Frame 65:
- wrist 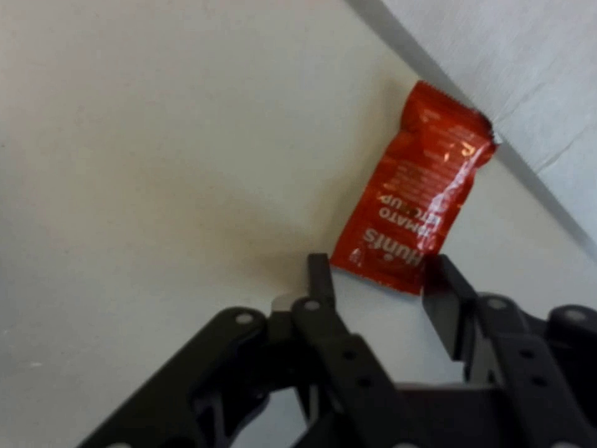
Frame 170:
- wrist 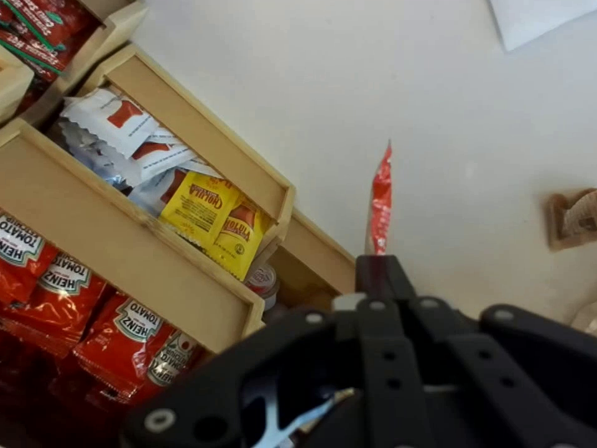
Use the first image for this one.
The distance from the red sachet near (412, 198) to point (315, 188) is 3.4 cm.
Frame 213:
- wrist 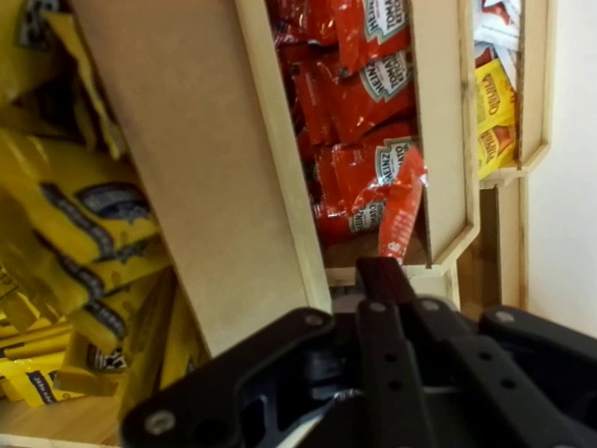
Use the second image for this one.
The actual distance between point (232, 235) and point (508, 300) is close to 26.3 cm.
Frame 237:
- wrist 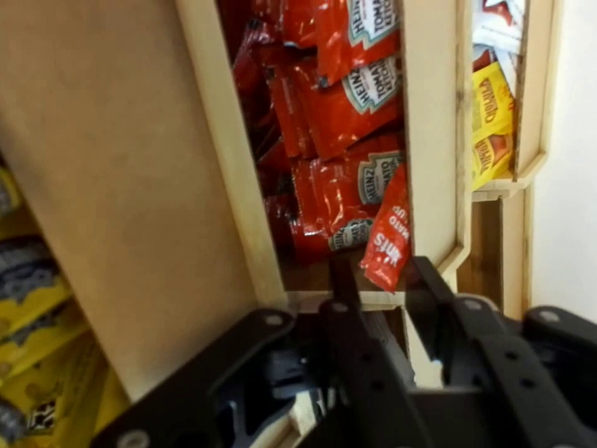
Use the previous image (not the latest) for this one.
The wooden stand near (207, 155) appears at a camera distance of 11.4 cm.
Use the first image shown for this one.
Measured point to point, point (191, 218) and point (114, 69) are 5.5 cm apart.
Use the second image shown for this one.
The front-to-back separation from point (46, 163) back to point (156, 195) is 6.6 cm.
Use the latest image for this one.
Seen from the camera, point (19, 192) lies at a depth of 7.6 cm.
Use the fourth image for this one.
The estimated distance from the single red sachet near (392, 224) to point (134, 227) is 11.7 cm.
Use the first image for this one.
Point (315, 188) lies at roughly 16.2 cm from the camera.
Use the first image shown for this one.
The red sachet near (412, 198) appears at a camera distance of 15.5 cm.
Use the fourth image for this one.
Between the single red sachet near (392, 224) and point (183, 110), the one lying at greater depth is the single red sachet near (392, 224).
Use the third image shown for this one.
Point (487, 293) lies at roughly 40.6 cm from the camera.
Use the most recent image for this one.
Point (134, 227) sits 8.8 cm from the camera.
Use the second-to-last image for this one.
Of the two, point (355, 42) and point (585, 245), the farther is point (585, 245).
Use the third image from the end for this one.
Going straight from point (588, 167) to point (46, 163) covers 35.1 cm.
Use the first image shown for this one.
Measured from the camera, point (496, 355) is 9.8 cm away.
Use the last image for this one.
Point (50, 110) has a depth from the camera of 7.4 cm.
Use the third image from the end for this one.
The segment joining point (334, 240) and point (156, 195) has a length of 16.4 cm.
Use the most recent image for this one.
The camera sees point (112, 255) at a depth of 8.7 cm.
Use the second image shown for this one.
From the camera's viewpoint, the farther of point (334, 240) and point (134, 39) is point (334, 240).
